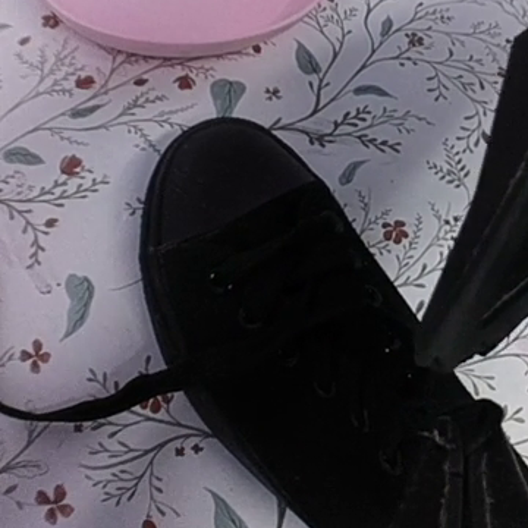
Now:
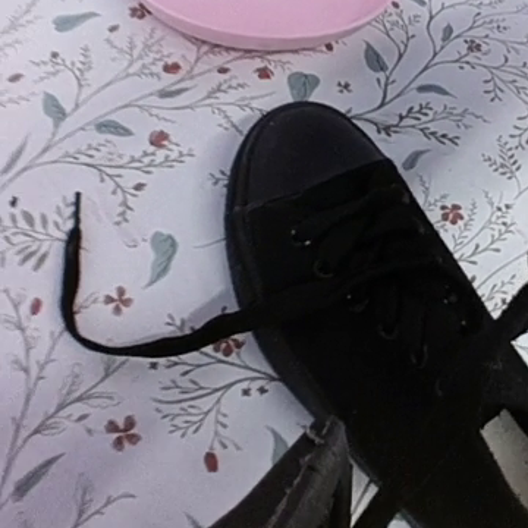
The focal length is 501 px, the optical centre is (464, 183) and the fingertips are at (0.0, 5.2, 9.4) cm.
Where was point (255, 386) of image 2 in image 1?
[189, 444]
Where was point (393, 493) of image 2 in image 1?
out of view
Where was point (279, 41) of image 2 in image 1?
[201, 46]
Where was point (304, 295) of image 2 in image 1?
[228, 348]
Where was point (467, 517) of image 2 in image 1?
out of view
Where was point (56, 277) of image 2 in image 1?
out of view
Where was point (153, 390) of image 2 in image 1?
[81, 456]
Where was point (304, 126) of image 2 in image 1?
[223, 148]
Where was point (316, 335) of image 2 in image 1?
[244, 393]
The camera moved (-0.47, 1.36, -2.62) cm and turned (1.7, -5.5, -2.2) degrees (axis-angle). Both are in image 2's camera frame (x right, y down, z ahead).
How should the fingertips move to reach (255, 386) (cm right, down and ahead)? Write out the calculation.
Match in image 1: (189, 444)
Lens distortion: too large to triangulate
Depth ≈ 17.6 cm
Right of the camera ≈ -8.3 cm
Down from the camera ≈ 8.0 cm
From the fingertips = (right, down, depth) − fingertips = (-8.3, 8.0, 17.6) − (0.0, 5.2, 9.4) = (-8.3, 2.8, 8.2) cm
If I closed now, would that point be between the fingertips? no
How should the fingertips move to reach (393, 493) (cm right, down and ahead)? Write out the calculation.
Match in image 1: out of view, so can't triangulate
Depth ≈ 14.9 cm
Right of the camera ≈ -2.4 cm
Down from the camera ≈ 10.7 cm
From the fingertips = (right, down, depth) − fingertips = (-2.4, 10.7, 14.9) − (0.0, 5.2, 9.4) = (-2.4, 5.5, 5.5) cm
If I closed now, would that point be between the fingertips? no
